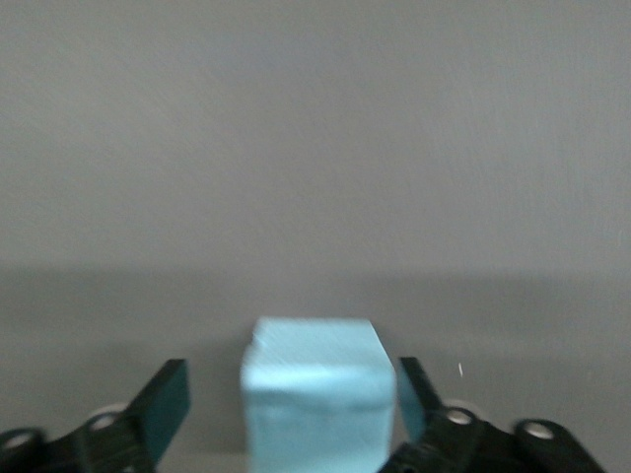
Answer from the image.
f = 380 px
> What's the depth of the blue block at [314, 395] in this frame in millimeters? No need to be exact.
160 millimetres
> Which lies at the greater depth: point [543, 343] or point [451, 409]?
Point [543, 343]
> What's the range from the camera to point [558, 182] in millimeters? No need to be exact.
204 millimetres
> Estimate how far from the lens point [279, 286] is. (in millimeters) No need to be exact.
205 millimetres
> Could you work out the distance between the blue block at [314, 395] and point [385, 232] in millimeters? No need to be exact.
90 millimetres
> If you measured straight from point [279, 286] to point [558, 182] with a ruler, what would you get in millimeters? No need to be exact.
160 millimetres
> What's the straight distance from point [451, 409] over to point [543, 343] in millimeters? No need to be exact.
133 millimetres
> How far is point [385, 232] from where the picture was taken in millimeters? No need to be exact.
204 millimetres
